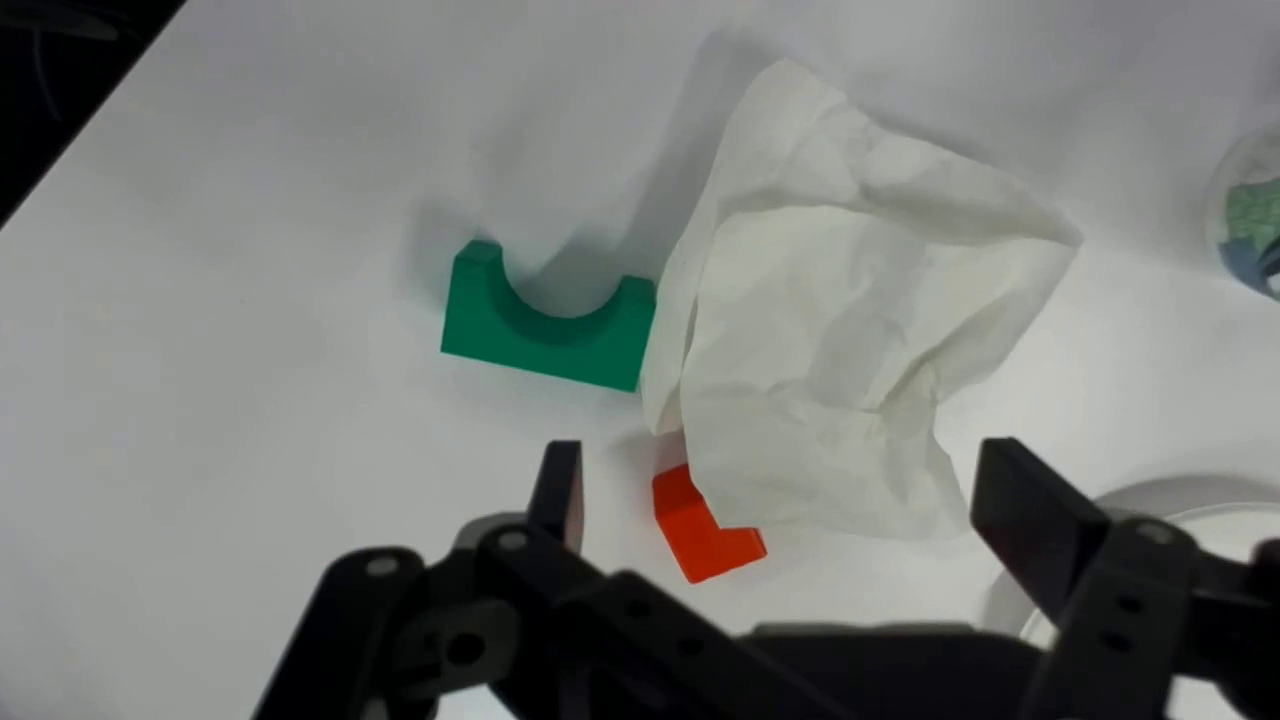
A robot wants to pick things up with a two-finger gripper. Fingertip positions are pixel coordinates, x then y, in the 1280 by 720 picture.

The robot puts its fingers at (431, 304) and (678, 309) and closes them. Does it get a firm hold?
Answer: Yes

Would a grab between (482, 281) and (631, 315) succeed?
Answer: No

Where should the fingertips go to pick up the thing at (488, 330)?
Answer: [[541, 378], [562, 277]]

